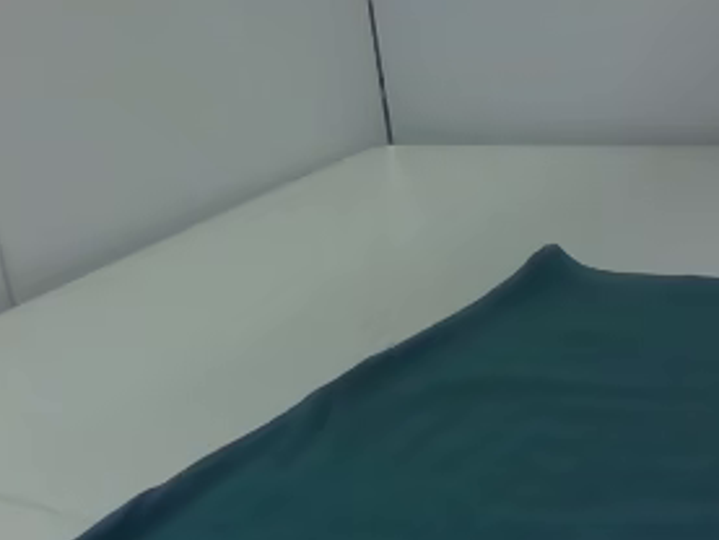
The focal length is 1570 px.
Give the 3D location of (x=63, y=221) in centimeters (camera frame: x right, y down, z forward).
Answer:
(-20.9, -3.4, 109.9)

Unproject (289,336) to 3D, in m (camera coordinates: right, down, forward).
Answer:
(-0.040, 0.038, 0.902)

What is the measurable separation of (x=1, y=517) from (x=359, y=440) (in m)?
0.172

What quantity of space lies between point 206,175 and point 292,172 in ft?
0.293

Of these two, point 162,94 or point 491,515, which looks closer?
point 491,515

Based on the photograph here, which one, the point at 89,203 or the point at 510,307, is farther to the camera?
the point at 89,203

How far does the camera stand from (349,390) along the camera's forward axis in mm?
800

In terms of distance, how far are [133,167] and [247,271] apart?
0.150 metres

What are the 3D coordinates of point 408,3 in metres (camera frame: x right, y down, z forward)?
(0.038, -0.208, 1.246)

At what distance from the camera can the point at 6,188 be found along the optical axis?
41.77 inches

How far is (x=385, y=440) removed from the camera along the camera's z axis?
735mm

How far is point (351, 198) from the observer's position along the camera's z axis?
1.177 meters

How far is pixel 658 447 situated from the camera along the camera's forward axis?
67.8cm

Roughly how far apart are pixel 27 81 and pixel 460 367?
418 millimetres

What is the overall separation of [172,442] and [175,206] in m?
0.418

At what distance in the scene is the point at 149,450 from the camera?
774 millimetres

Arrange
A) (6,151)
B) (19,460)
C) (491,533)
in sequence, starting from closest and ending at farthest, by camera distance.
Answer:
(491,533) < (19,460) < (6,151)

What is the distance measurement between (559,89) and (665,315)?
383 millimetres

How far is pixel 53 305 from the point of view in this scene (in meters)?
1.054

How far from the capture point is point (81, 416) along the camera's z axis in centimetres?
83.5

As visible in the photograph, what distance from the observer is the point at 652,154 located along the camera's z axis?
3.708 feet

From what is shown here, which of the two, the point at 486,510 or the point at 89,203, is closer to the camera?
the point at 486,510

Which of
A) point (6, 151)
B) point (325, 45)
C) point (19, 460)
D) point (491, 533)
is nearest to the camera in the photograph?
point (491, 533)
